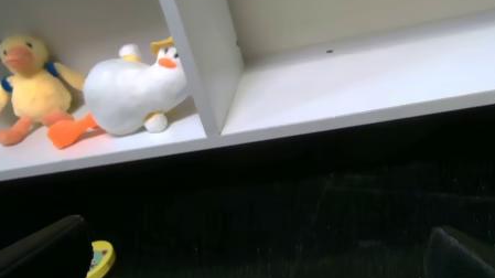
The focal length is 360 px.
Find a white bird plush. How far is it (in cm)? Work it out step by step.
Position in the image: (133, 89)
Edges: (109, 60), (121, 134)
Size in pixels = sqrt((121 - 109)^2 + (134 - 60)^2) = 75 px
Real size: about 7.4 cm
Depth = focal length * real size / size in pixels = 360 * 7.4 / 75 = 35.5 cm
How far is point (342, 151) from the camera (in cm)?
40.4
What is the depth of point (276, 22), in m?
0.47
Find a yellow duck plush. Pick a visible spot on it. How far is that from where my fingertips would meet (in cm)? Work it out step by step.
Where the fingertips would meet: pixel (263, 225), depth: about 9.9 cm
Yellow duck plush: pixel (33, 85), depth: about 43.1 cm
Ahead = object depth - fingertip depth = 43.1 - 9.9 = 33.2 cm
Right of the fingertips: about -27.6 cm
Down from the fingertips: about -6.6 cm
Straight-line distance = sqrt(ahead^2 + right^2 + down^2) = sqrt(33.2^2 + (-27.6)^2 + (-6.6)^2) = 43.7 cm
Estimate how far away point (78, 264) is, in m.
0.09
